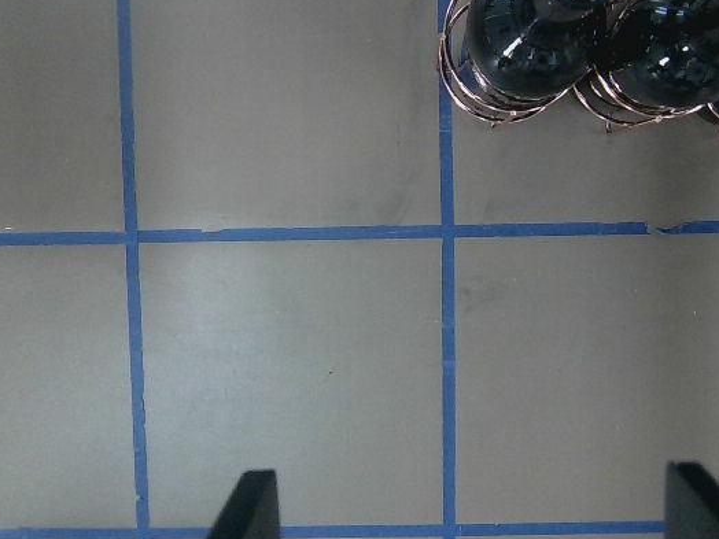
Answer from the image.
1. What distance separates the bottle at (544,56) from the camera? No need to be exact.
about 12 in
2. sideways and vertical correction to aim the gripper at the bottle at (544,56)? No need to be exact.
right: 2 in, then up: 5 in
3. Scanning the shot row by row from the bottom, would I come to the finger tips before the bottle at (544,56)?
yes
